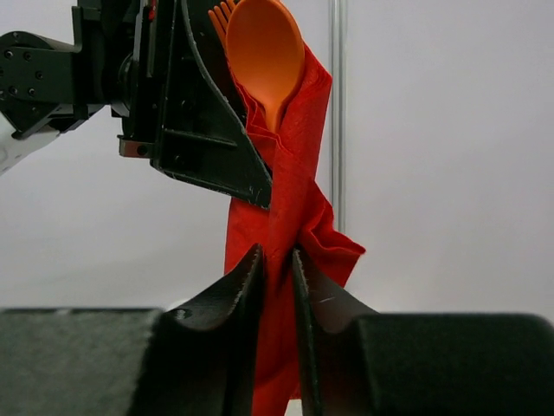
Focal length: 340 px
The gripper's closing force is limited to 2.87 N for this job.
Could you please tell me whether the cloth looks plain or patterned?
The cloth looks plain, with folds and creases but no printed pattern.
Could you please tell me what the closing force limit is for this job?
The closing force limit is 2.87 N.
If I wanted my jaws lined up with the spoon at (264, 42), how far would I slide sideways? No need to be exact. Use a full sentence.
Measured left/right from the fingertips, the spoon at (264, 42) sits 3 mm left.
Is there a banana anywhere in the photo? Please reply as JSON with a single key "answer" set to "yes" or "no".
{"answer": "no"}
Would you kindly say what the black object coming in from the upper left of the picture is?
It appears to be part of another robot arm, with a black gripper.
